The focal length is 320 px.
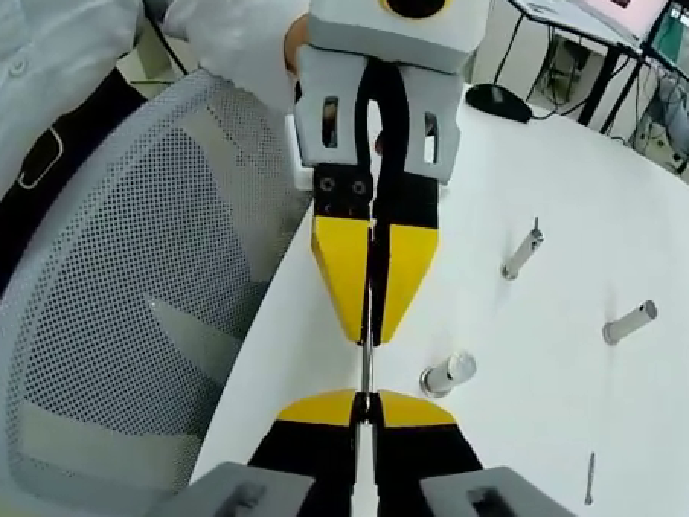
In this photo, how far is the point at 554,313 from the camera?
25.8 cm

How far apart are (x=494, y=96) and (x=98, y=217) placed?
51.0 centimetres

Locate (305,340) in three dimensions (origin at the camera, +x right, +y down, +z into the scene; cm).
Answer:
(-3.1, 6.6, 25.3)

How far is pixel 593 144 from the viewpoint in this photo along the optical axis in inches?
15.82

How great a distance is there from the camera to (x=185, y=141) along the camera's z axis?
22.5cm

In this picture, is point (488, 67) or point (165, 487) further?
point (488, 67)

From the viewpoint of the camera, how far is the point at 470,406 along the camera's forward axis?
8.68 inches

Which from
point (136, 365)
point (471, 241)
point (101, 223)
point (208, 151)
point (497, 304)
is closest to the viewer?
point (101, 223)

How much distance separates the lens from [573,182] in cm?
34.9

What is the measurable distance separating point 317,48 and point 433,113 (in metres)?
0.062

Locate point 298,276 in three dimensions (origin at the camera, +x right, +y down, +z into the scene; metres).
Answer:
(-0.041, 0.016, 0.282)

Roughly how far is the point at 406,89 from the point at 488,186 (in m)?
0.250

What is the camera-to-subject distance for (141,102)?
0.703 ft

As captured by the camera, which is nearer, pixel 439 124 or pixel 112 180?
pixel 439 124

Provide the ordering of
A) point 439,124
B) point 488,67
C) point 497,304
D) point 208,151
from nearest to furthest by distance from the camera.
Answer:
point 439,124 → point 208,151 → point 497,304 → point 488,67

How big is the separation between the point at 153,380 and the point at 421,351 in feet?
0.728

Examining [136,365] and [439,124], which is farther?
[136,365]

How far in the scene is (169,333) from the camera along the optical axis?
0.751 ft

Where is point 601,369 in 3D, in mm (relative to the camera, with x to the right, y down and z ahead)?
(247, 110, 223)

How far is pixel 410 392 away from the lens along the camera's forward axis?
0.750 feet

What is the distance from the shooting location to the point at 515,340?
24.6cm

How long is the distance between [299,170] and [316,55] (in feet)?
0.187
